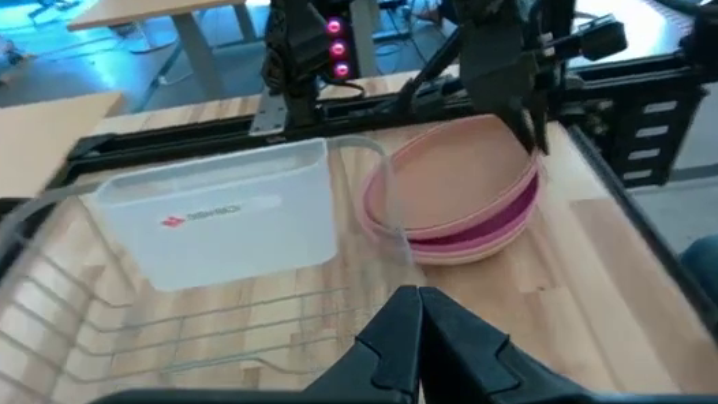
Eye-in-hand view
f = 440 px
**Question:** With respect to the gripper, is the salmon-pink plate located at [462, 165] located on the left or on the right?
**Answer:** Right

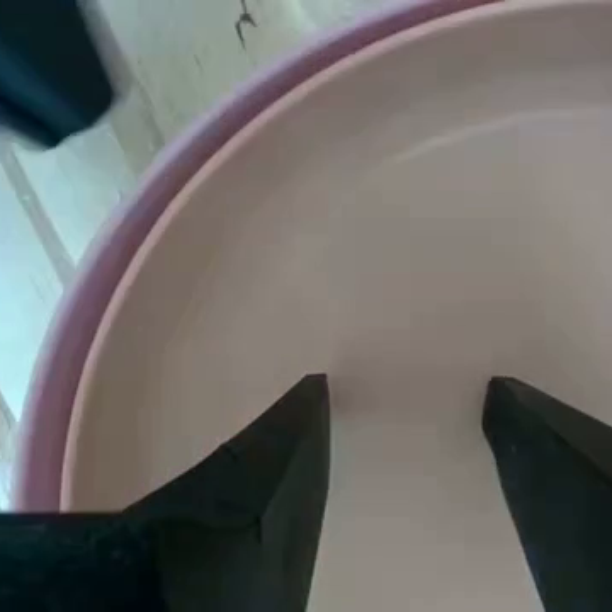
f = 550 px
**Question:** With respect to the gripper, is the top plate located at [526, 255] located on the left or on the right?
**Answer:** Right

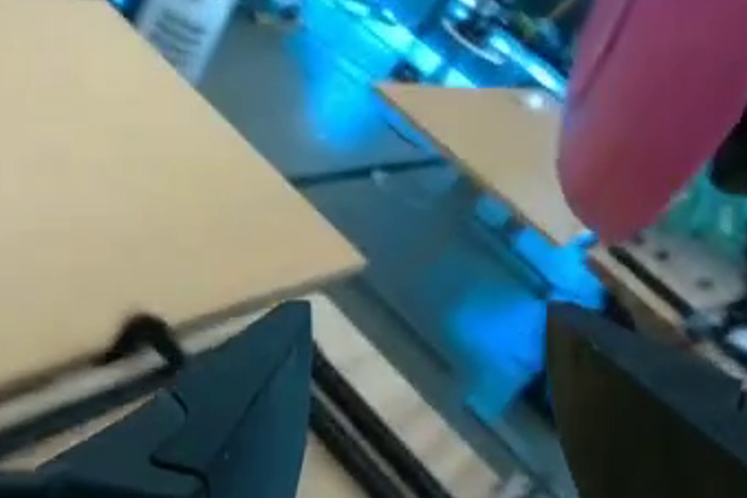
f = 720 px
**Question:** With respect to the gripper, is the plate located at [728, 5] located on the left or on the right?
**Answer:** Right

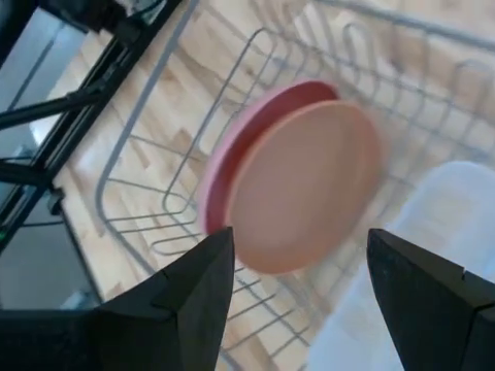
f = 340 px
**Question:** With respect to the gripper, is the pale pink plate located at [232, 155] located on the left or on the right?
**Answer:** Left

